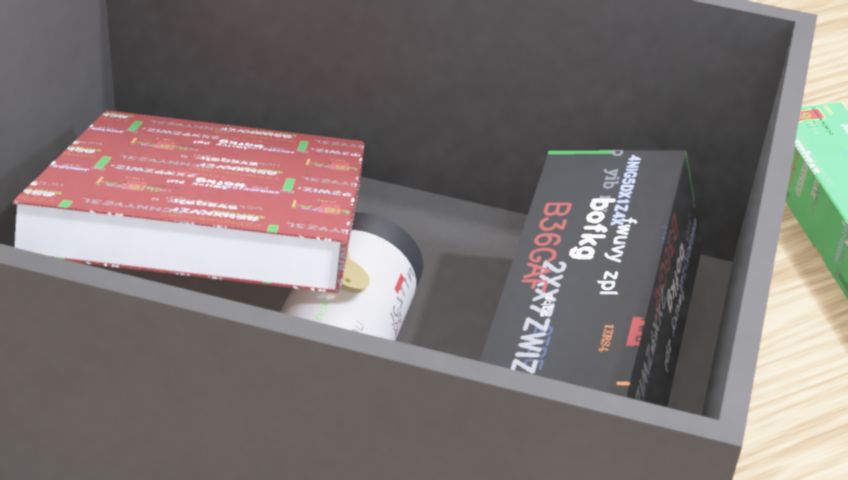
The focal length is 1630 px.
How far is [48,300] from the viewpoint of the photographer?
66.4cm

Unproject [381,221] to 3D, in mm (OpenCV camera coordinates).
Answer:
(-22, -10, 851)

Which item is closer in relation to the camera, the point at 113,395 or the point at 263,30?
the point at 113,395

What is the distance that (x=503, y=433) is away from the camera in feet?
2.102

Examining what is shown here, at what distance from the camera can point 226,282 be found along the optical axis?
894 mm

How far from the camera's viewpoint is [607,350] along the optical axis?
0.750 metres

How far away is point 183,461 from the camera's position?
70.9 cm

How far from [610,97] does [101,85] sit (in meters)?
0.300

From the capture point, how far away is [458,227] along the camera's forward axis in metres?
0.939

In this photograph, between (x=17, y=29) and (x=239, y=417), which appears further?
(x=17, y=29)

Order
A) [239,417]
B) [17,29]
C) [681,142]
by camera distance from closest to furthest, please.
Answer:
[239,417]
[17,29]
[681,142]

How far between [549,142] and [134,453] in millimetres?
316

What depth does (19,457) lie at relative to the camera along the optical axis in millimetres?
741

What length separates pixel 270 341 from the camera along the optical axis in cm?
64.3

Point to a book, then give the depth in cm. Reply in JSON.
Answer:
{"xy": [198, 201], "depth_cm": 74.6}

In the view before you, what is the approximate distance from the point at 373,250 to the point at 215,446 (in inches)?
6.84

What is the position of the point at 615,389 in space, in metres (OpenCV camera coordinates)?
(0.086, 0.067, 0.732)

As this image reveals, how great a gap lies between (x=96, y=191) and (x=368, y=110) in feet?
0.757
